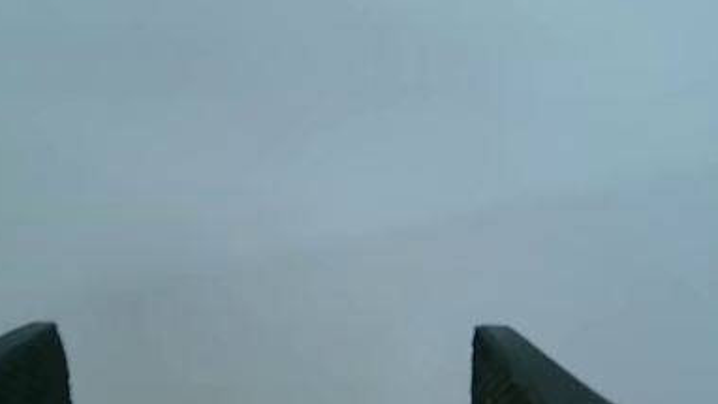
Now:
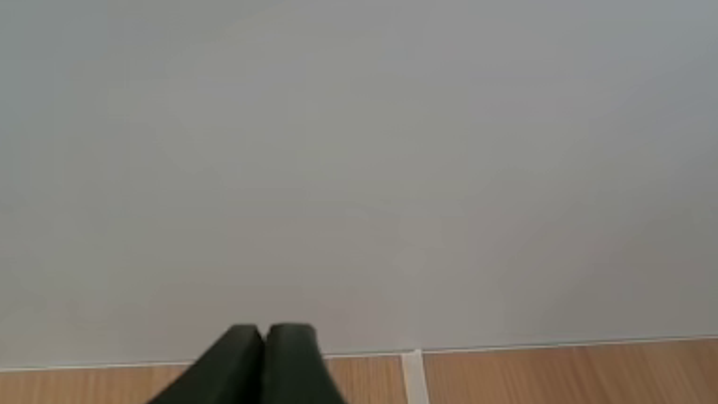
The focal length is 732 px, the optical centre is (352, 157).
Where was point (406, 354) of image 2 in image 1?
out of view
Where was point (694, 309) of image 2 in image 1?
out of view
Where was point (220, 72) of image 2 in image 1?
out of view
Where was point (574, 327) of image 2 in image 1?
out of view
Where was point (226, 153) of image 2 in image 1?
out of view
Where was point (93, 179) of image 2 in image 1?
out of view
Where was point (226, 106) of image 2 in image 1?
out of view
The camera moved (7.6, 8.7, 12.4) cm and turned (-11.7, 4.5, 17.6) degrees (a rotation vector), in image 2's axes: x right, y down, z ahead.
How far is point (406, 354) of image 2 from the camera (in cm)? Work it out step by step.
Match in image 1: out of view, so can't triangulate
Depth ≈ 42.2 cm
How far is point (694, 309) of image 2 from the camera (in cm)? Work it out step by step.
Match in image 1: out of view, so can't triangulate
Depth ≈ 42.1 cm
